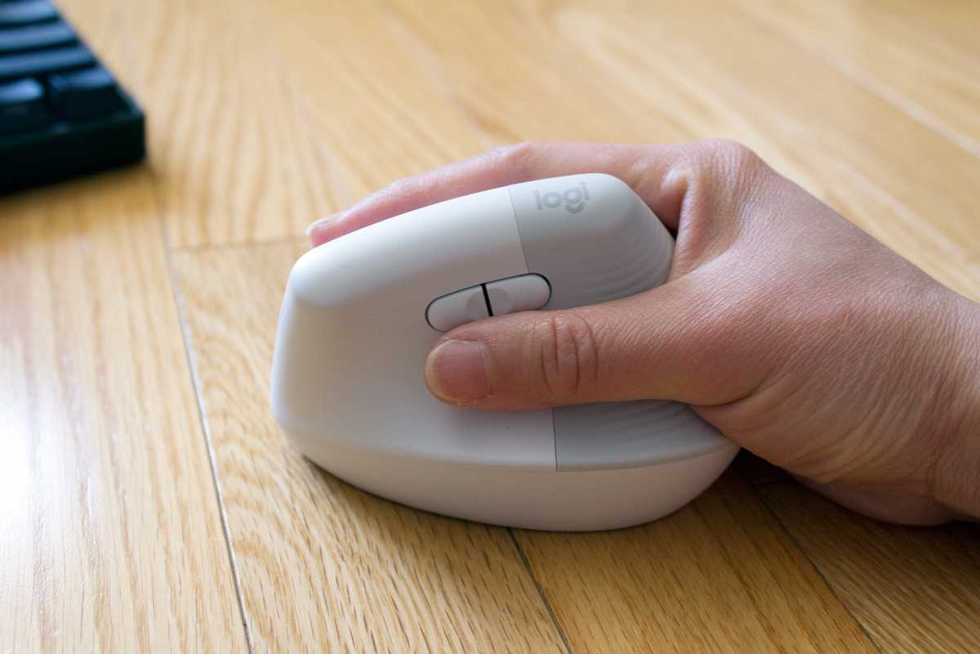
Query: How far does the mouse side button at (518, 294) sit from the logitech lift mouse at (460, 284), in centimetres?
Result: 1.3 cm
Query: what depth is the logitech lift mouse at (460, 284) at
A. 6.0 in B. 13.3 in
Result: B
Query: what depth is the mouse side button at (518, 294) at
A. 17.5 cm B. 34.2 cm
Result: B
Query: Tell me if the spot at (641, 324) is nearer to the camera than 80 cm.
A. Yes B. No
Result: A
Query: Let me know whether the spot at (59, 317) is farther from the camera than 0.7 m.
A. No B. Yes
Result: A
